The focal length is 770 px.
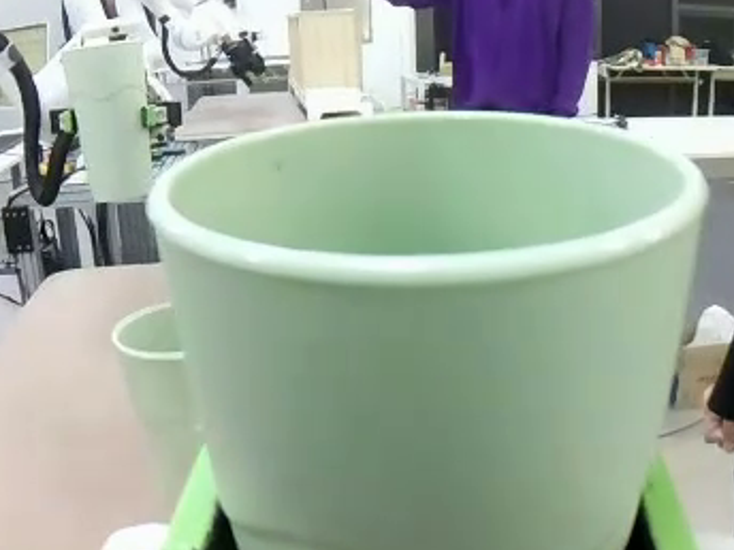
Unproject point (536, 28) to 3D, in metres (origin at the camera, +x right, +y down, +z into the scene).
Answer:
(0.497, -0.719, 2.114)

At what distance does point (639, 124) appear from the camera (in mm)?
2281

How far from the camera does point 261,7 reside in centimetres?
570.8

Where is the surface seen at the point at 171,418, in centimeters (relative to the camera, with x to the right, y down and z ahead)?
(-12.1, 9.0, 45.9)

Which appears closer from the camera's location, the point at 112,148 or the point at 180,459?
the point at 180,459

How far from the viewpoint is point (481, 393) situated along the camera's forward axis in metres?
0.07

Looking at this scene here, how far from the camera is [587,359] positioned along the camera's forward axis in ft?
0.25

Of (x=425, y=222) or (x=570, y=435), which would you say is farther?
(x=425, y=222)

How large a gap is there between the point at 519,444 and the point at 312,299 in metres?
0.03

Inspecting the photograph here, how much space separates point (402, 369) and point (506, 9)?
2.24 meters

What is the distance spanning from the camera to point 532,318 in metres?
0.07

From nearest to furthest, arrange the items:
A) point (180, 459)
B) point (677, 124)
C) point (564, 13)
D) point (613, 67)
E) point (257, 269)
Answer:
point (257, 269), point (180, 459), point (564, 13), point (677, 124), point (613, 67)

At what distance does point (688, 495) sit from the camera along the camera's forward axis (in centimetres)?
193.8

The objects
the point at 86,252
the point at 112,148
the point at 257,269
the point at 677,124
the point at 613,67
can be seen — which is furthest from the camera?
the point at 613,67

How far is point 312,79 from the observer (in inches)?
93.78

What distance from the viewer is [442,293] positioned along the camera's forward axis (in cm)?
6.9

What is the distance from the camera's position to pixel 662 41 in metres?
6.34

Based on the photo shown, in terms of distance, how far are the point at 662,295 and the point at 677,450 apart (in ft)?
7.63

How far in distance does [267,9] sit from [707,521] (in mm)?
5059

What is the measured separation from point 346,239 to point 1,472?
586mm

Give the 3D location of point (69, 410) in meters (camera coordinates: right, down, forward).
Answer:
(-0.289, 0.134, 0.698)

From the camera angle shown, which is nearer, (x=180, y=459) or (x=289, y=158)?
(x=289, y=158)
